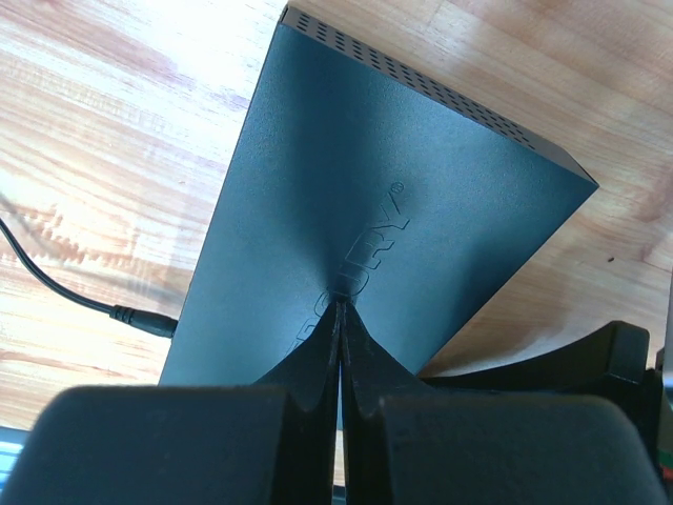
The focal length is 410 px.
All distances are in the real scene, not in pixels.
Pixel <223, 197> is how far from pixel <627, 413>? 13.6 cm
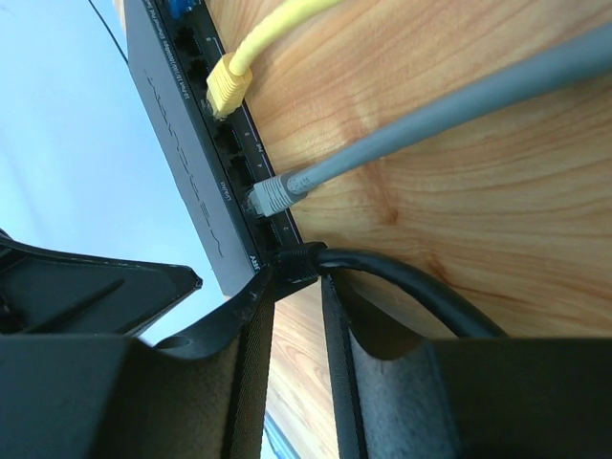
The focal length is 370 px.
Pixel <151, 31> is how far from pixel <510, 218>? 15.2 cm
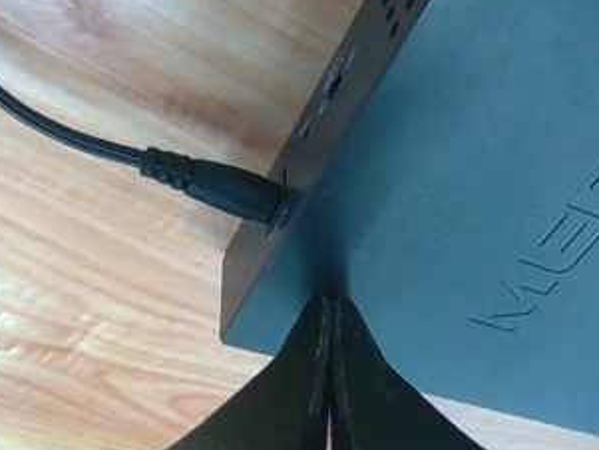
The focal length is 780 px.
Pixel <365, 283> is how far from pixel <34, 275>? 7.8 cm
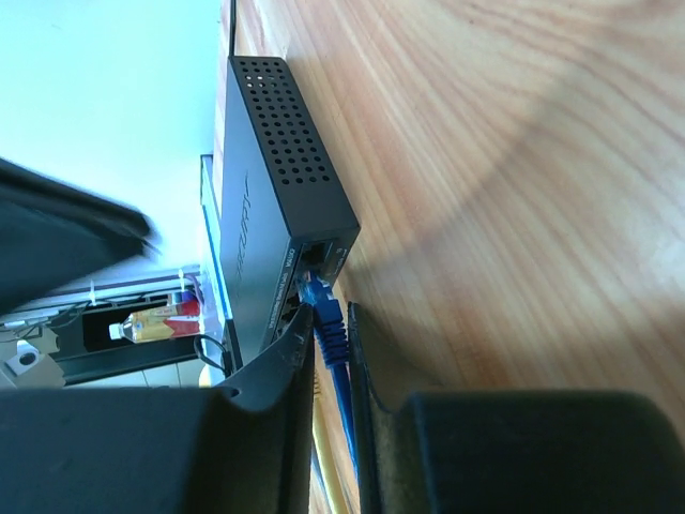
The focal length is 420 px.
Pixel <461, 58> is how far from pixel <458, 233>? 3.7 cm
